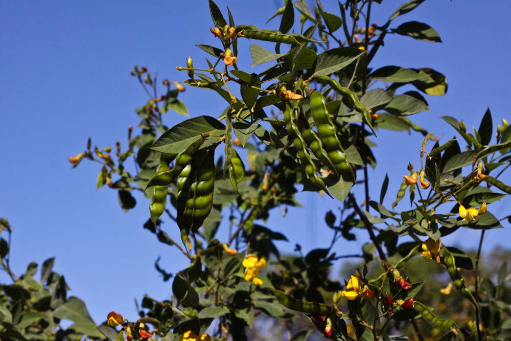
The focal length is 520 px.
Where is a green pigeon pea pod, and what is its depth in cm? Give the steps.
Location: (199, 193)
Edge pixels: (184, 242), (209, 150)
Apparent span = √((209 − 184)² + (242 − 150)²) = 95 px
True span ≈ 6.8 cm
Depth = focal length × true span / apparent span = 520 × 6.8 / 95 = 37.2 cm
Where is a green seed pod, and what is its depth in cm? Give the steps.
Location: (303, 150)
Edge pixels: (286, 105), (332, 197)
Apparent span = √((332 − 286)² + (197 − 105)²) = 103 px
True span ≈ 7.1 cm
Depth = focal length × true span / apparent span = 520 × 7.1 / 103 = 35.8 cm
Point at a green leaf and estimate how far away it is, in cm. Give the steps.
Location: (188, 134)
Edge pixels: (150, 148), (222, 123)
Apparent span = √((222 − 150)² + (148 − 123)²) = 76 px
True span ≈ 5.5 cm
Depth = focal length × true span / apparent span = 520 × 5.5 / 76 = 37.6 cm
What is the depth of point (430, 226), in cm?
42.9
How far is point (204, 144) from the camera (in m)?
0.371
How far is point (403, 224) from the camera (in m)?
0.455
